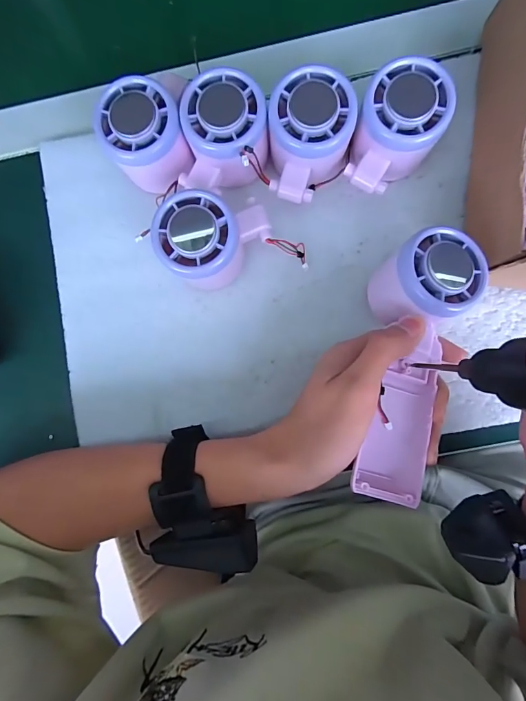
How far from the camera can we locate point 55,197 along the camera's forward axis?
1.014 feet

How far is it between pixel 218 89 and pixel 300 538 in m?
0.39

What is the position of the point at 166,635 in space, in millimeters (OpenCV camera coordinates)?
(-66, 195, 266)

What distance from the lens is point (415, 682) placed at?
23.6cm

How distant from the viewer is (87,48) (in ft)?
2.16

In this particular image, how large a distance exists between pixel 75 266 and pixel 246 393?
165 millimetres

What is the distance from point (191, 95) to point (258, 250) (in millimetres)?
108

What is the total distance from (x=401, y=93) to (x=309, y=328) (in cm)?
15.9

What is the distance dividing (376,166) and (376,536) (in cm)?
32.1

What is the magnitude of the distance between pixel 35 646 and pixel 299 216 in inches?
12.66

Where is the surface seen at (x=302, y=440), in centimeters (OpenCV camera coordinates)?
(2.3, 5.2, 22.4)

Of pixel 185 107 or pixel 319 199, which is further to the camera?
pixel 319 199

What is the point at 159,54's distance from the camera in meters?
0.72

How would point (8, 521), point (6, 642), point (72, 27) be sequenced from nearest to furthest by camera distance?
point (6, 642), point (8, 521), point (72, 27)

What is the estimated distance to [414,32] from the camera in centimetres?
30.4

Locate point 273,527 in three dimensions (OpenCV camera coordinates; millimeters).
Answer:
(12, 194, 426)

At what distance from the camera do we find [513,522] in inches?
8.22

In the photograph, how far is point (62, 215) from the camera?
30.6 cm

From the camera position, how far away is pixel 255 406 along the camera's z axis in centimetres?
29.0

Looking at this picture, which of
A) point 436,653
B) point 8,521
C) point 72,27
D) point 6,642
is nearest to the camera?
point 6,642

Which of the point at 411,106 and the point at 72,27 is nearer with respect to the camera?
the point at 411,106

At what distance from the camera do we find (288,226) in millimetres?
292
